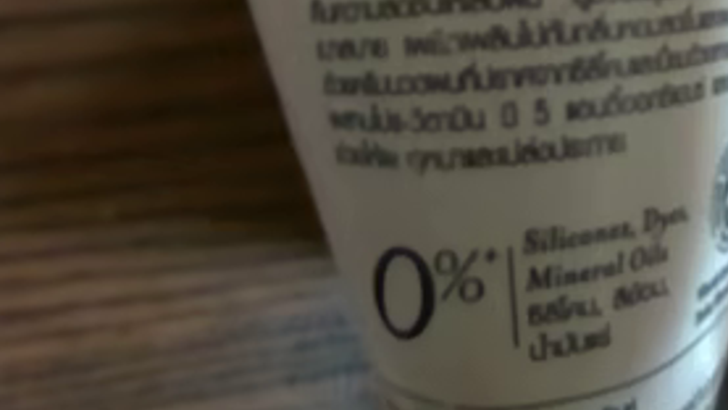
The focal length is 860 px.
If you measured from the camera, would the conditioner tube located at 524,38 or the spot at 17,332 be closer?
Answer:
The conditioner tube located at 524,38.
